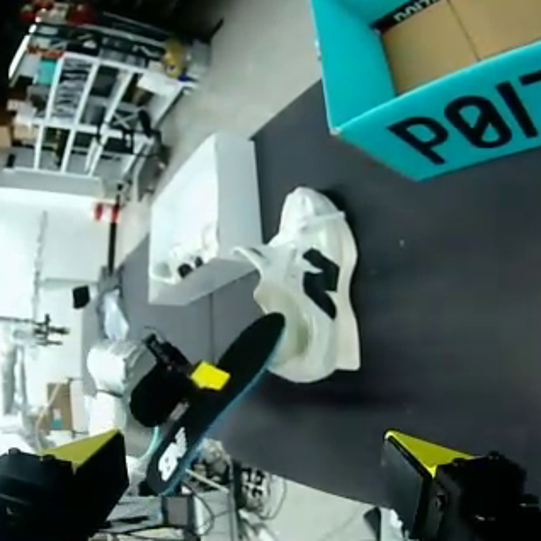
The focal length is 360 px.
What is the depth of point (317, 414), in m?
0.542
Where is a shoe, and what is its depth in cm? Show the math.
Location: (305, 266)
Opposite edges: (255, 298), (353, 271)
Size in pixels = sqrt((353 - 255)^2 + (298 - 271)^2) = 102 px
Physical size ≈ 14.3 cm
Depth = focal length * physical size / size in pixels = 360 * 14.3 / 102 = 50.5 cm
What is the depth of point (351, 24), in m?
0.384
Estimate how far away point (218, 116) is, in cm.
262.8
